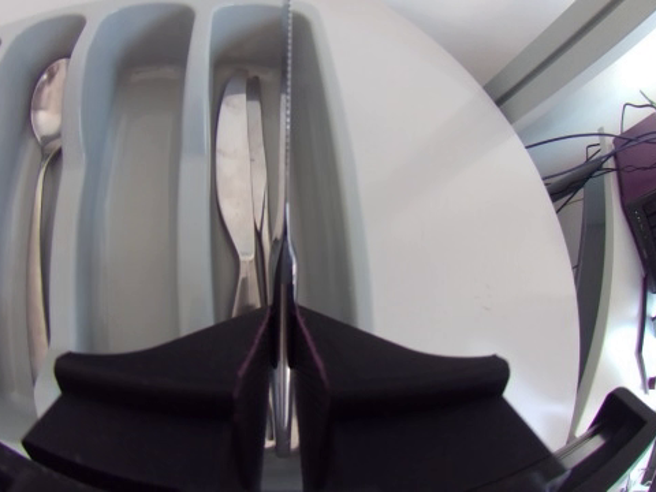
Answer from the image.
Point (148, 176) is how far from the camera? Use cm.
14.3 cm.
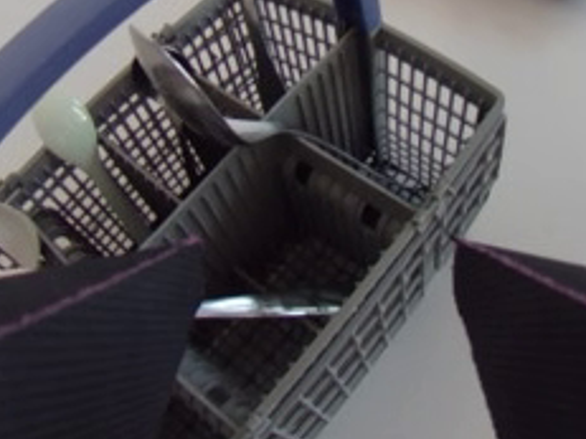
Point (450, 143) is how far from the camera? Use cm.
26.1 cm.
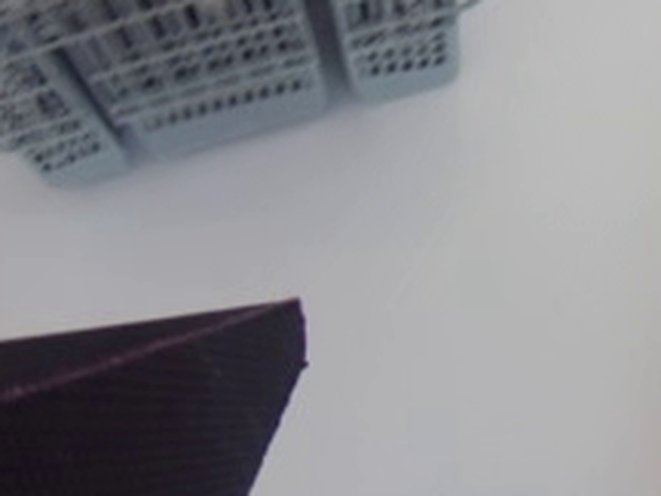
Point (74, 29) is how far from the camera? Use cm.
24.9 cm.
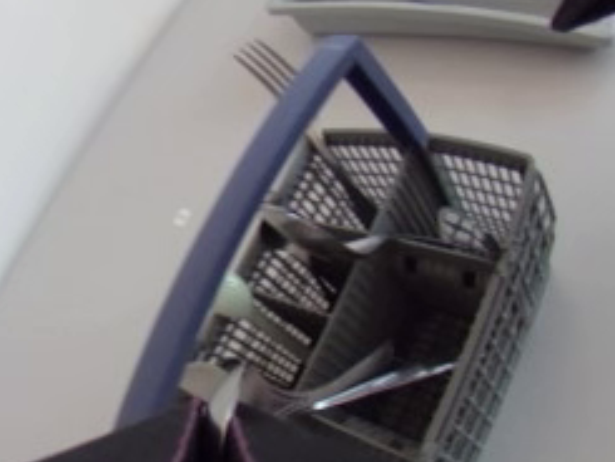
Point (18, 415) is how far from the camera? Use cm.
53.8 cm.
